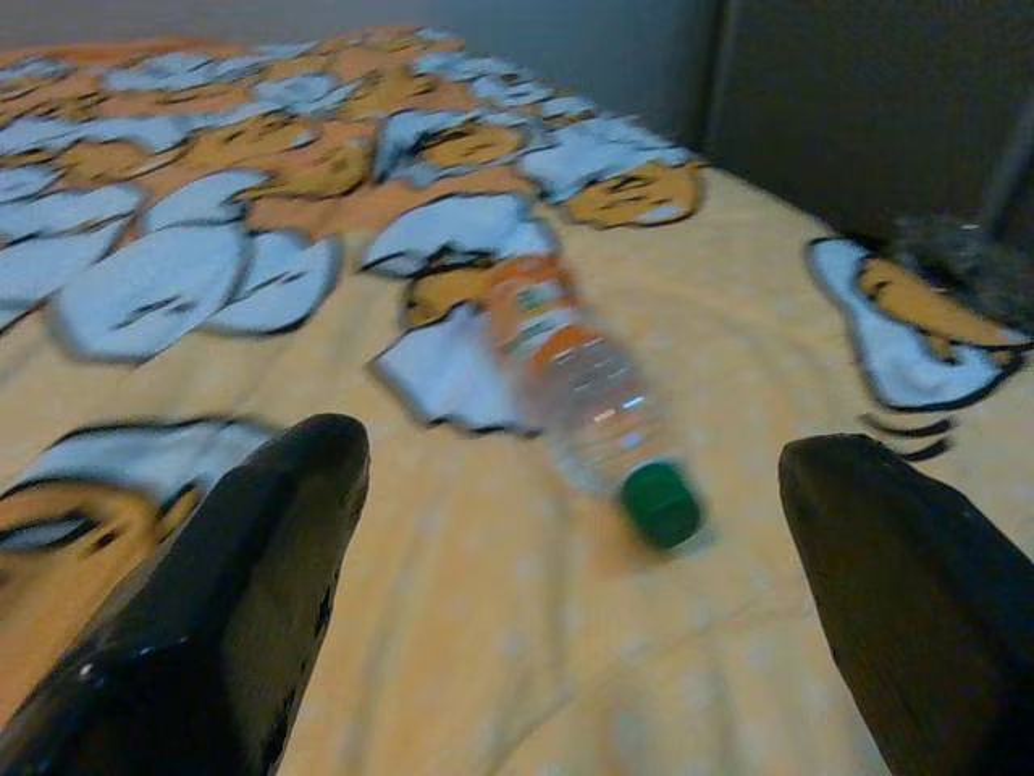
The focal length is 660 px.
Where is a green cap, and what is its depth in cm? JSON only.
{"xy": [658, 501], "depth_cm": 23.7}
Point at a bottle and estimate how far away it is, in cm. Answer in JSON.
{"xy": [575, 380], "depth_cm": 28.5}
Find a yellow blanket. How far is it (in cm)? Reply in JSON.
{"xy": [238, 227], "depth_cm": 45.4}
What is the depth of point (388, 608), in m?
0.236
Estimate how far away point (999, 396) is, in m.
0.322
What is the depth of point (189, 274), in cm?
41.2
